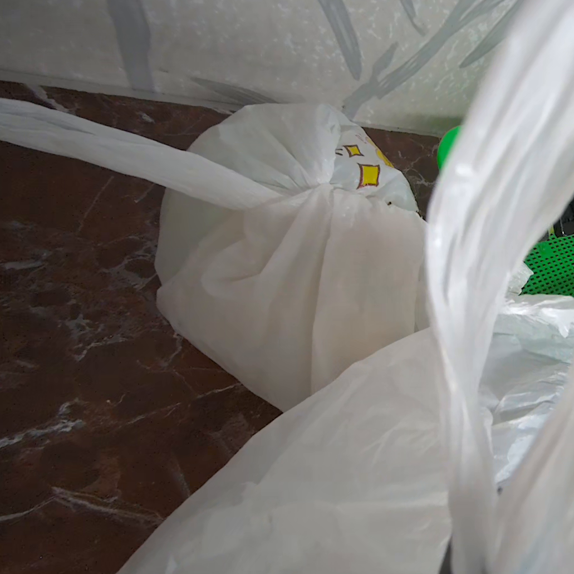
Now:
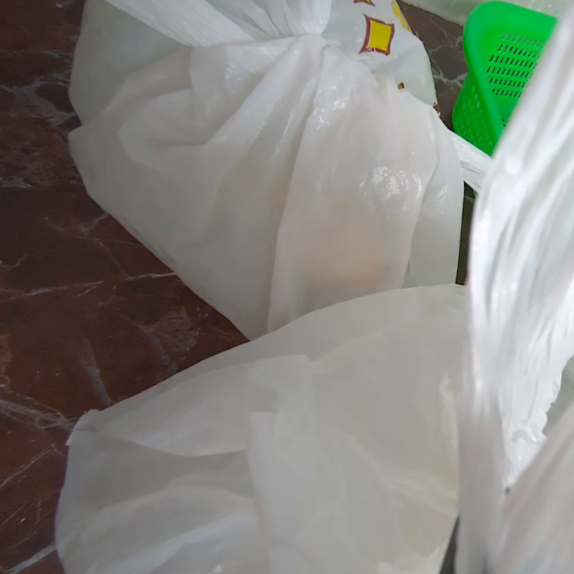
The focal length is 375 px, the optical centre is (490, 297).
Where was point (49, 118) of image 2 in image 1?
[134, 285]
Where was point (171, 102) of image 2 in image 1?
[233, 252]
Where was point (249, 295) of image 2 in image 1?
[295, 382]
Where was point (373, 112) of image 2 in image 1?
[373, 226]
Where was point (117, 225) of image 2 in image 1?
[187, 348]
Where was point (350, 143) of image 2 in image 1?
[359, 252]
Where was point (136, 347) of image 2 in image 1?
[209, 443]
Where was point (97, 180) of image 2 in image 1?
[183, 316]
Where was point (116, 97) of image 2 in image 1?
[193, 256]
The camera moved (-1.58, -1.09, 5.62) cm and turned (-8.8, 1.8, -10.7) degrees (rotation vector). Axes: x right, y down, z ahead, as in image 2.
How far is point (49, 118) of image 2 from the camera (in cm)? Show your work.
In image 1: (134, 285)
Lens distortion: small, but non-square pixels can throw off triangulation
Estimated depth ~ 22.8 cm
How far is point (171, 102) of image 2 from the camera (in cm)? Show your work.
In image 1: (233, 252)
Lens distortion: small, but non-square pixels can throw off triangulation
Estimated depth ~ 17.2 cm
